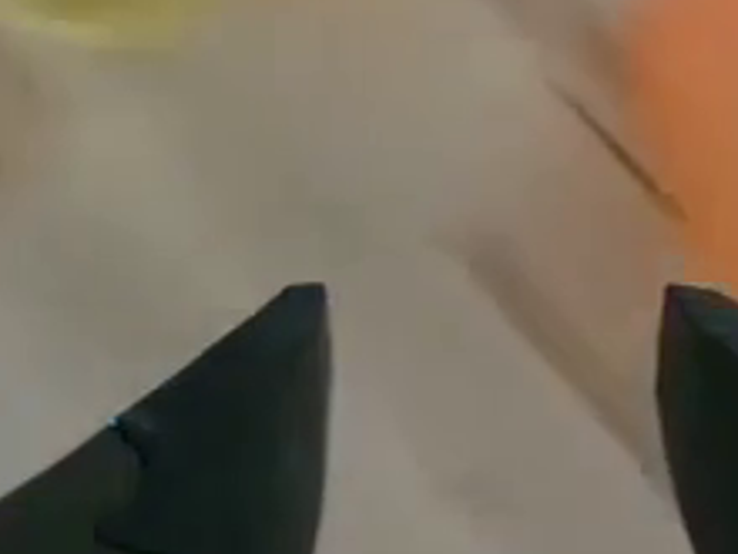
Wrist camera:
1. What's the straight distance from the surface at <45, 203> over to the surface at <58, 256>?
1.2 cm
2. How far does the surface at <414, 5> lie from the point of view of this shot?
25.3 cm
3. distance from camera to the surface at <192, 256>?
25.1 cm
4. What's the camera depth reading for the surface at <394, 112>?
25.4 cm
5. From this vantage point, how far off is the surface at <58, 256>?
24.8 cm
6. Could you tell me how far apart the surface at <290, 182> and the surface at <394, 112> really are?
2.9 cm
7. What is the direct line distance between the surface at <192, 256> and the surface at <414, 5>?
7.8 cm
